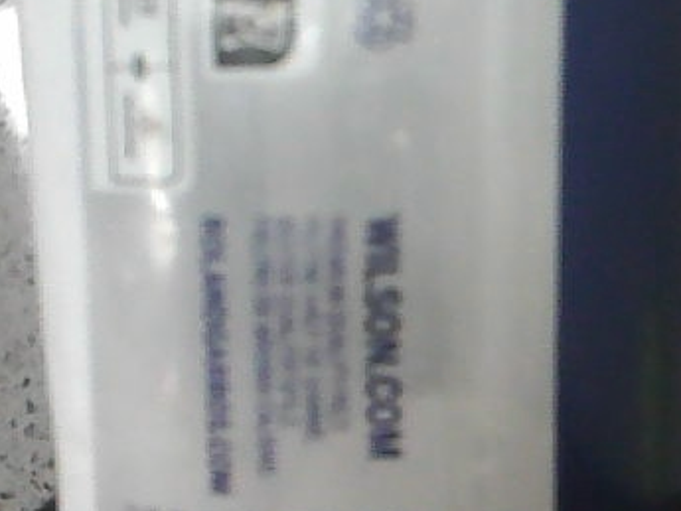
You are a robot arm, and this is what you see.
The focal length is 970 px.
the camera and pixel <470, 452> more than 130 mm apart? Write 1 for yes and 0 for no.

0

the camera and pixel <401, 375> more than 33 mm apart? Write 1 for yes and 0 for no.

1

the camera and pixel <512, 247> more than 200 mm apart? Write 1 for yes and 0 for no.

0

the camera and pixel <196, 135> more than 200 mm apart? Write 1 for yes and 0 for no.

0

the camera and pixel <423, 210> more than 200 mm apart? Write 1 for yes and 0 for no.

0

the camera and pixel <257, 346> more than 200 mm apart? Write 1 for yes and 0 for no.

0

